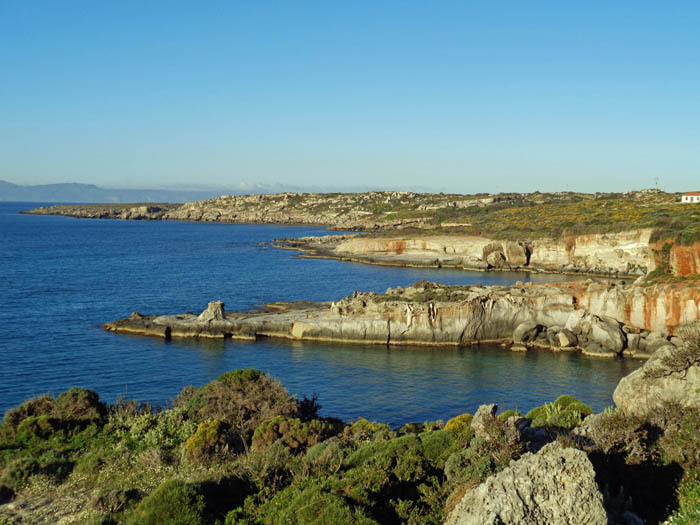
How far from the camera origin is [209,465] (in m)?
15.3

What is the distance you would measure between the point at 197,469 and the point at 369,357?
29468mm

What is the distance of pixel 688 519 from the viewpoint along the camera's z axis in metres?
9.58

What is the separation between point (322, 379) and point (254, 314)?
16914 millimetres

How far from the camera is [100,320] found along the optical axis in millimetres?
53688

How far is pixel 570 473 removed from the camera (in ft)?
30.0

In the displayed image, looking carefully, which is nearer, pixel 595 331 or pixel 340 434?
pixel 340 434

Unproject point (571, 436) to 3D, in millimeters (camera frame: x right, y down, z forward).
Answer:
(4805, 3775, 13562)

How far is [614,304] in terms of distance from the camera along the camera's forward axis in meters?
47.3

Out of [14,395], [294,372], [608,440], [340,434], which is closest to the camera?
[608,440]

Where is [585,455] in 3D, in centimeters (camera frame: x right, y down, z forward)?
(352, 288, 934)

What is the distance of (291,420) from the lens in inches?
699

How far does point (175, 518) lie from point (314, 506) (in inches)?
105

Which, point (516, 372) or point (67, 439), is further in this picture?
point (516, 372)

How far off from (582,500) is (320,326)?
3969 cm

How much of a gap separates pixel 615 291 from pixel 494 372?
14148mm

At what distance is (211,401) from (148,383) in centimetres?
1797

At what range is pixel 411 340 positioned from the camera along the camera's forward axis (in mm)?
47344

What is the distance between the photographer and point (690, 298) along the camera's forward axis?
44656 mm

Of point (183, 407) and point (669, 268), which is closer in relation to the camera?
point (183, 407)

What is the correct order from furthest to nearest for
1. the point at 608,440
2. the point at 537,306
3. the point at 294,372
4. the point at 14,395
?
the point at 537,306
the point at 294,372
the point at 14,395
the point at 608,440

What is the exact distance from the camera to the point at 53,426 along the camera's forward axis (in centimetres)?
1941

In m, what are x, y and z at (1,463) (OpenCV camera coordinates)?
(-9.04, 5.21, 16.22)
